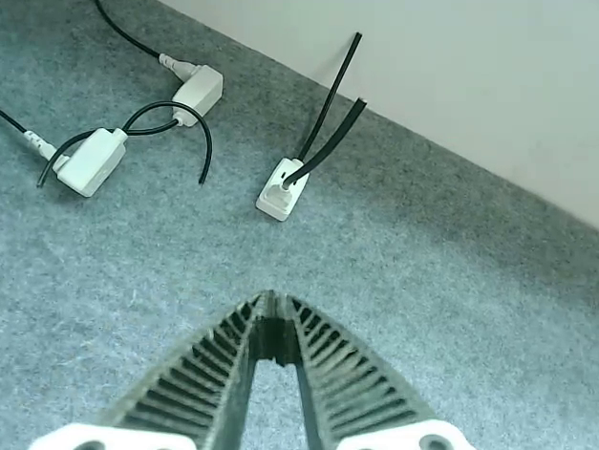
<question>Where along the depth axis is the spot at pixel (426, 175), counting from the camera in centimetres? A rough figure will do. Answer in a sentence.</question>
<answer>Its depth is about 45 centimetres.</answer>
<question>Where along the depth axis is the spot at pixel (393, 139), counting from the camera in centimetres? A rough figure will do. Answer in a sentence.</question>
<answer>Its depth is about 45 centimetres.</answer>
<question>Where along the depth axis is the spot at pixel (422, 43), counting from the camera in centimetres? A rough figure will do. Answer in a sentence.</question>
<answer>Its depth is about 35 centimetres.</answer>
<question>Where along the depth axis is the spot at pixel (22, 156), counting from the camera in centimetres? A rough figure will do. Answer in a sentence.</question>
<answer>Its depth is about 35 centimetres.</answer>
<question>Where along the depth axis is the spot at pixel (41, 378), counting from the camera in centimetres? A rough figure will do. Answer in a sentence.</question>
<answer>Its depth is about 30 centimetres.</answer>
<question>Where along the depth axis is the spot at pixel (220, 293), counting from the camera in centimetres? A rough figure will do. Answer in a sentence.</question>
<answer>Its depth is about 35 centimetres.</answer>
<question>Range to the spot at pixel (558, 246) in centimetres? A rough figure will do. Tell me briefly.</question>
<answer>Around 46 centimetres.</answer>
